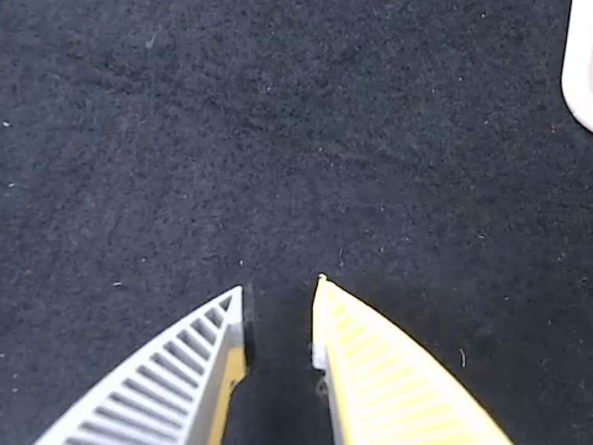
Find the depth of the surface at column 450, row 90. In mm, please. 177
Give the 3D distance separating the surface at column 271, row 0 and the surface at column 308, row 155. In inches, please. 2.2
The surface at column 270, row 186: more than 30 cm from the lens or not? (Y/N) N
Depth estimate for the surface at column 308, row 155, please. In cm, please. 16.5
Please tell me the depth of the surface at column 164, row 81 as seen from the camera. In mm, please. 168
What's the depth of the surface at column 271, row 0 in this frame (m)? 0.181
